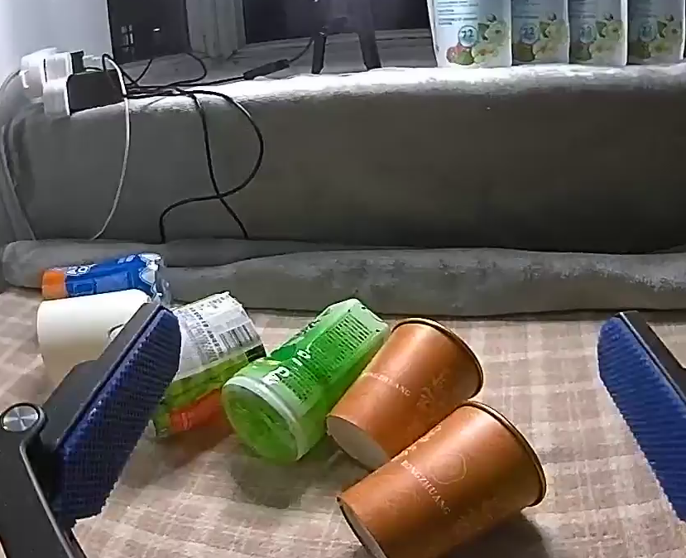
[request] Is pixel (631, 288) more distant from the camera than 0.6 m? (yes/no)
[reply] no
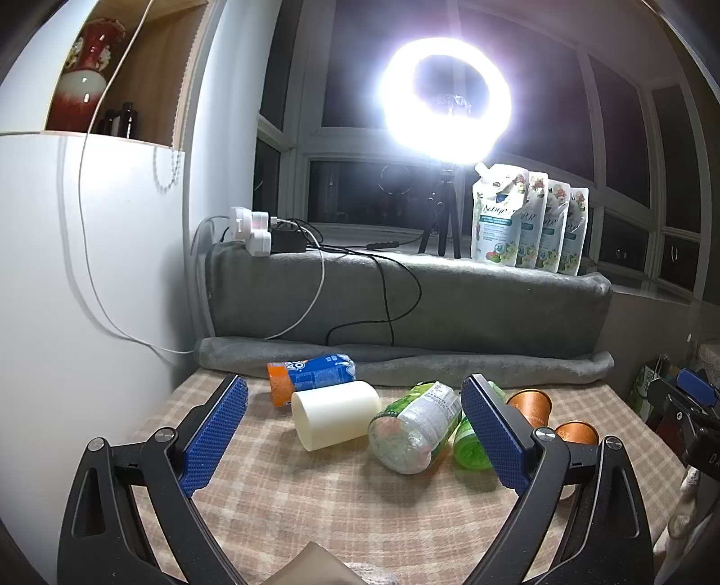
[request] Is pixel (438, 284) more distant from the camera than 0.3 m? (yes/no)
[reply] yes
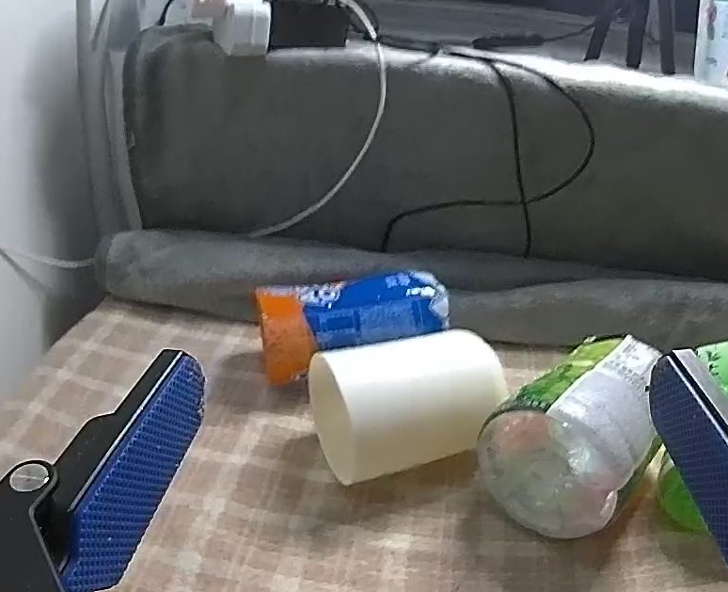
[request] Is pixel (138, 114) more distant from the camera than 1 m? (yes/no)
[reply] no
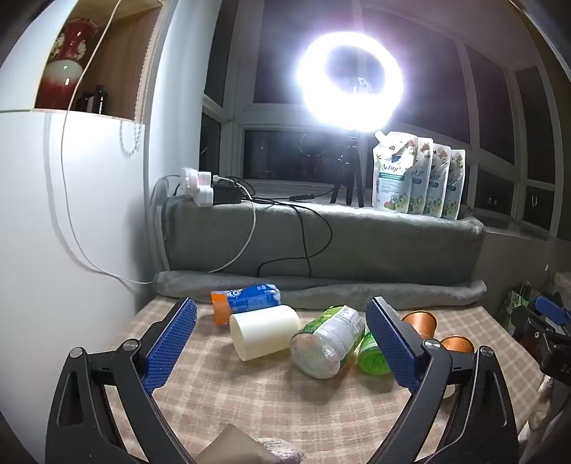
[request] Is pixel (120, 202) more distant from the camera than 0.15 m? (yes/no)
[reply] yes
